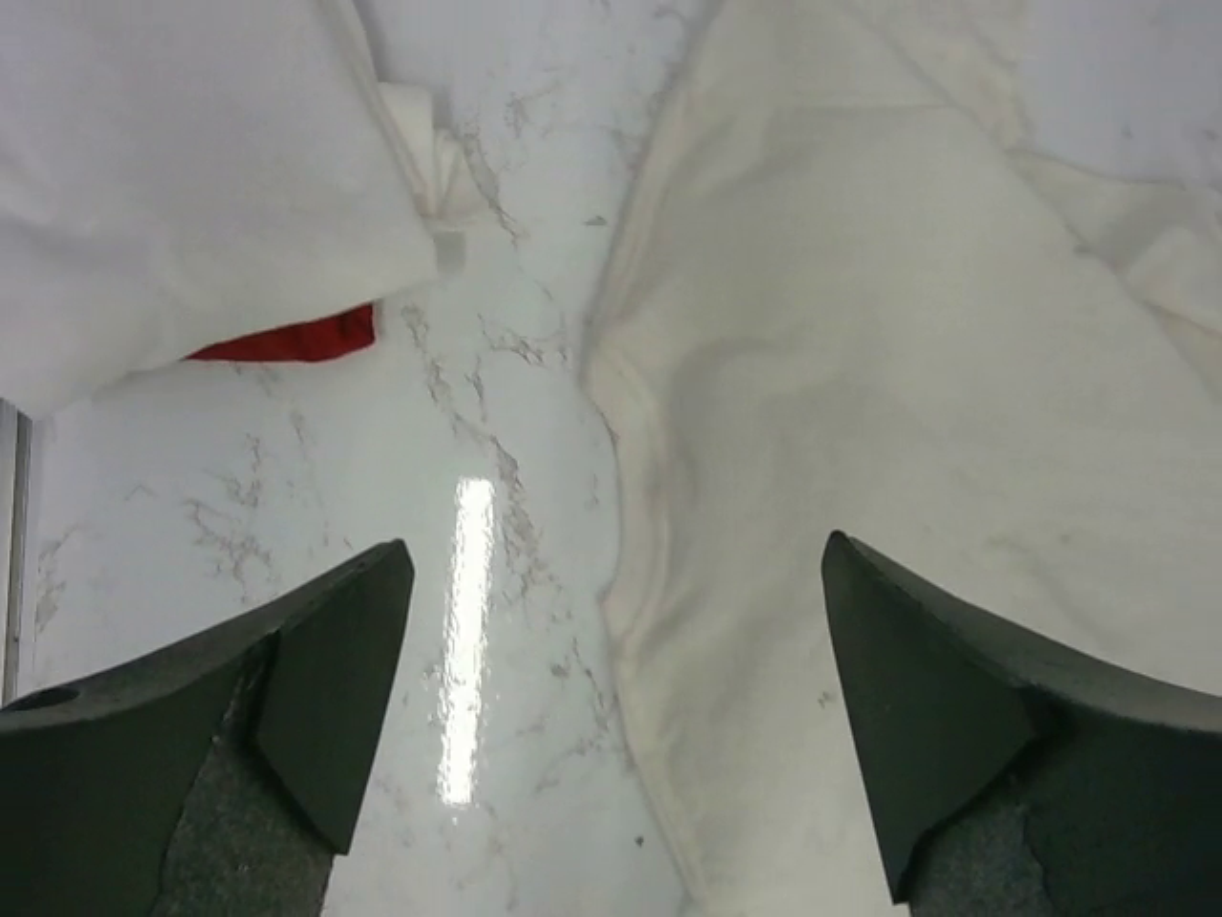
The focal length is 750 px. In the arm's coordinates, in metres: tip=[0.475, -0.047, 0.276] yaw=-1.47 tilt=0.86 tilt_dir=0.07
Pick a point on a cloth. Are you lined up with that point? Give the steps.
Cloth: at (860, 335)
Going straight down, the gripper lands at: (601, 485)
Offset right in the image ≈ 0.144 m
Offset up in the image ≈ 0.082 m
Image right, in the arm's axes = (cos(yaw), sin(yaw)) = (cos(-1.47), sin(-1.47)) = (0.101, -0.995)
Image up, in the arm's axes = (-sin(yaw), cos(yaw)) = (0.995, 0.101)
Move = offset right × image right + offset up × image up = 0.144 × (0.101, -0.995) + 0.082 × (0.995, 0.101) = (0.096, -0.135) m
Goal = tip + move = (0.475, -0.047) + (0.096, -0.135) = (0.571, -0.182) m
Distance to move = √(0.096² + (-0.135)²) = 0.166 m
Lined up (within 0.02 m)? 0.166 ≥ 0.02, so no
